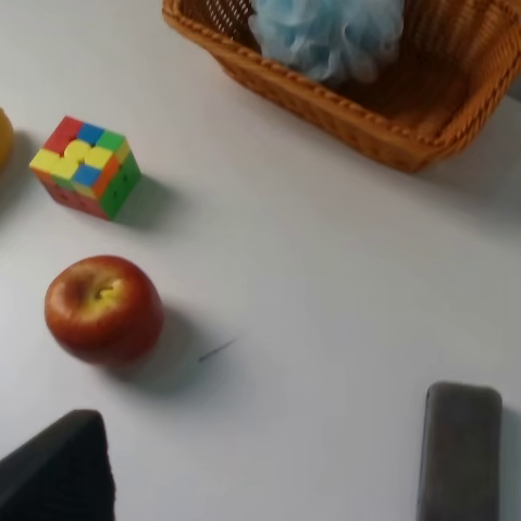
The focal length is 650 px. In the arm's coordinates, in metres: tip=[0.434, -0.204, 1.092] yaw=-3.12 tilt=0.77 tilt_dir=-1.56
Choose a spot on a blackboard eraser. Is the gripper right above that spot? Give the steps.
Blackboard eraser: at (461, 447)
Going straight down, the gripper lands at: (341, 502)
Error right in the picture ≈ 0.082 m
Error up in the picture ≈ 0.033 m
Picture right, in the arm's axes = (cos(yaw), sin(yaw)) = (cos(-3.12), sin(-3.12)) = (-1.000, -0.022)
Picture up, in the arm's axes = (-sin(yaw), cos(yaw)) = (0.022, -1.000)
Move = error right × picture right + error up × picture up = 0.082 × (-1.000, -0.022) + 0.033 × (0.022, -1.000) = (-0.081, -0.035) m
Goal = tip + move = (0.434, -0.204) + (-0.081, -0.035) = (0.353, -0.239) m
Distance to move = √((-0.081)² + (-0.035)²) = 0.088 m
Lined up (within 0.02 m)? 0.088 ≥ 0.02, so no
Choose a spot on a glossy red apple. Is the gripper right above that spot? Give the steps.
Glossy red apple: at (103, 308)
Going straight down, the gripper lands at: (341, 502)
Error right in the picture ≈ -0.159 m
Error up in the picture ≈ 0.122 m
Picture right, in the arm's axes = (cos(yaw), sin(yaw)) = (cos(-3.12), sin(-3.12)) = (-1.000, -0.022)
Picture up, in the arm's axes = (-sin(yaw), cos(yaw)) = (0.022, -1.000)
Move = error right × picture right + error up × picture up = -0.159 × (-1.000, -0.022) + 0.122 × (0.022, -1.000) = (0.162, -0.119) m
Goal = tip + move = (0.434, -0.204) + (0.162, -0.119) = (0.596, -0.323) m
Distance to move = √(0.162² + (-0.119)²) = 0.201 m
Lined up (within 0.02 m)? 0.201 ≥ 0.02, so no
